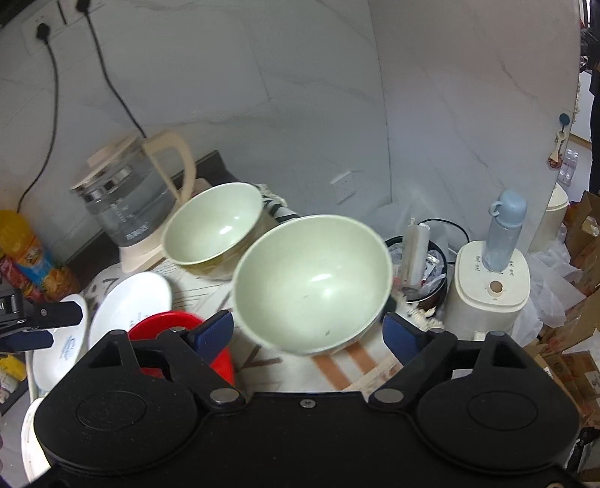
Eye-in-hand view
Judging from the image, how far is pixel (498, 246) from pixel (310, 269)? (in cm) 42.8
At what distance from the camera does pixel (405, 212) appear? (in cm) 93.7
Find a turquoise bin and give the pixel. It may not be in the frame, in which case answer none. none
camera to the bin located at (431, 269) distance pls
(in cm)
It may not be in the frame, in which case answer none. 71.4
